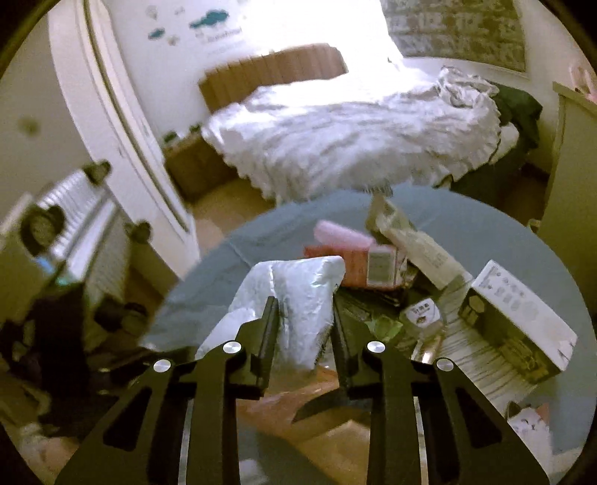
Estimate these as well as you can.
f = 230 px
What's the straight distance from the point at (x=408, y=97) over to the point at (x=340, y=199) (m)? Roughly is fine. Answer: Somewhere around 1.38 m.
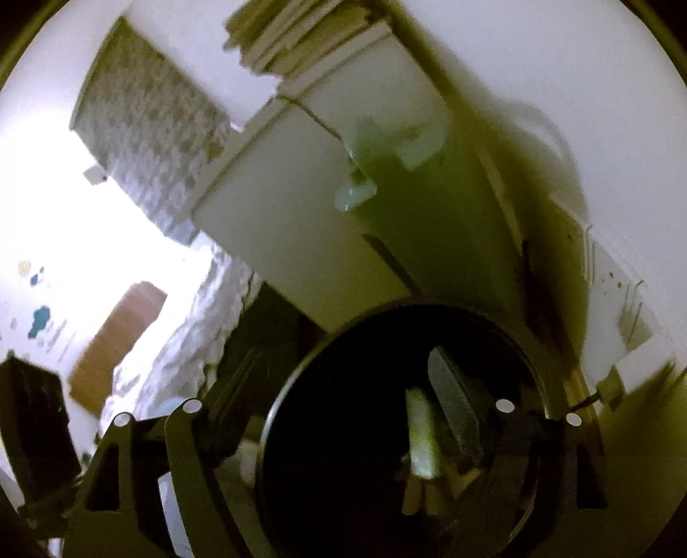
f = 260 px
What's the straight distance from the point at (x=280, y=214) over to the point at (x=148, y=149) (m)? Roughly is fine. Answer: Somewhere around 1.90 m.
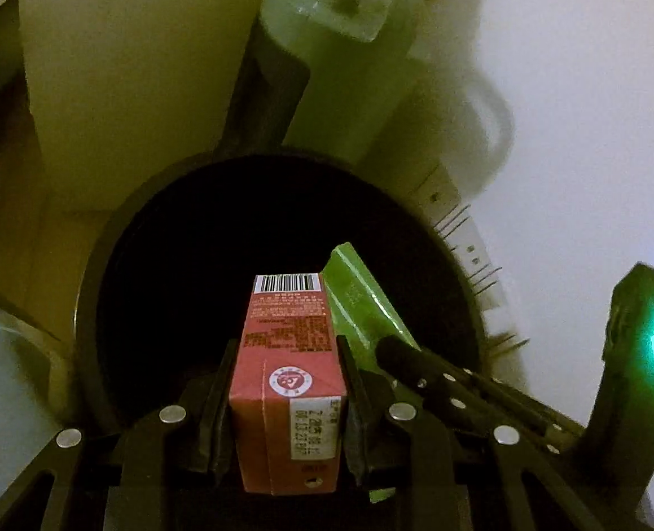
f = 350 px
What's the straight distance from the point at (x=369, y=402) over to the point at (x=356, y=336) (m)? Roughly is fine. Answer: Somewhere around 0.14 m.
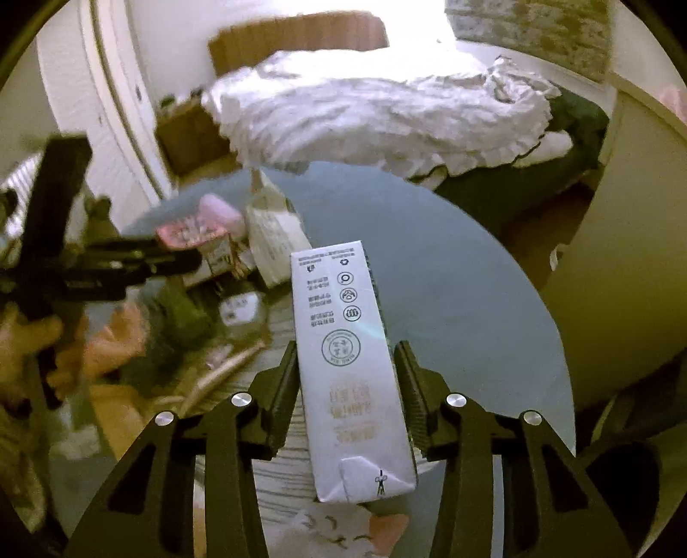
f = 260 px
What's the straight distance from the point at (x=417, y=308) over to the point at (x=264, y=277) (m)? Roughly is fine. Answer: Somewhere around 0.12 m.
